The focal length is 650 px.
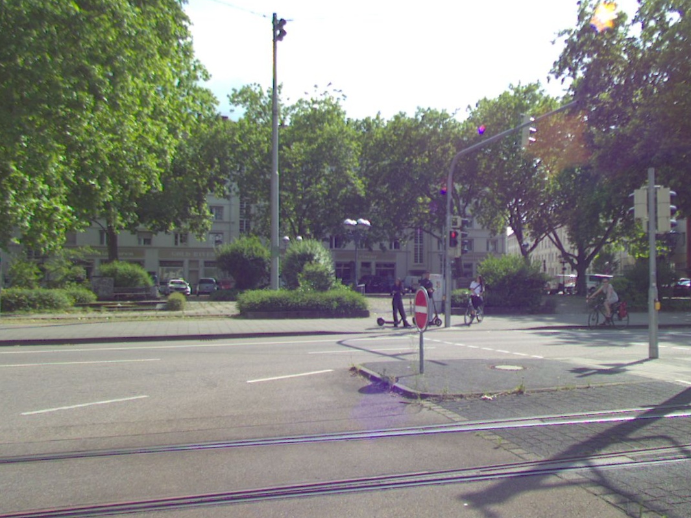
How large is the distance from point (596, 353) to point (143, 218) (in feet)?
158

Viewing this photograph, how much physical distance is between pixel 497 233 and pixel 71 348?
201ft

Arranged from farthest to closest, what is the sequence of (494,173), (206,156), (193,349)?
(494,173)
(206,156)
(193,349)

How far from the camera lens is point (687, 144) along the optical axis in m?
31.1

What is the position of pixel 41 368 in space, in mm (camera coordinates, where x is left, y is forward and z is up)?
(5712, 12741, -2002)

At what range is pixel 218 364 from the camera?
1295 cm

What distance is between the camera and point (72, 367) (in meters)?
12.9

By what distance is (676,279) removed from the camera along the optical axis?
94.8 feet

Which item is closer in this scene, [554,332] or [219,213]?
[554,332]

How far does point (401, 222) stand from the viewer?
63.0m

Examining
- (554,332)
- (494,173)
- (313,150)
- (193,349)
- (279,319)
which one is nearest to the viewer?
(193,349)

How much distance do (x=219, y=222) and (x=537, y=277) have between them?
5404 centimetres

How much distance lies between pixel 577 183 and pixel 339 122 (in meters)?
20.7

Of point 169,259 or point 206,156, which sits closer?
point 206,156

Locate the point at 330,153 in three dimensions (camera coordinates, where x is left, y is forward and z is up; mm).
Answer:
(1089, 50572, 7983)

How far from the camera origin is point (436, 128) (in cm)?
5617

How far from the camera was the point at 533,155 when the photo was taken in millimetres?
52269

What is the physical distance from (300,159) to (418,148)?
1099 centimetres

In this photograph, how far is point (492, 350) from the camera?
14.4m

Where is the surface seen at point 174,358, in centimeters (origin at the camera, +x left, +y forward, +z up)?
(360, 1411, -205)

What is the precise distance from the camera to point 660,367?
413 inches

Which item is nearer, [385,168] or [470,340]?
[470,340]

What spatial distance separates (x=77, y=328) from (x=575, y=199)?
4065cm
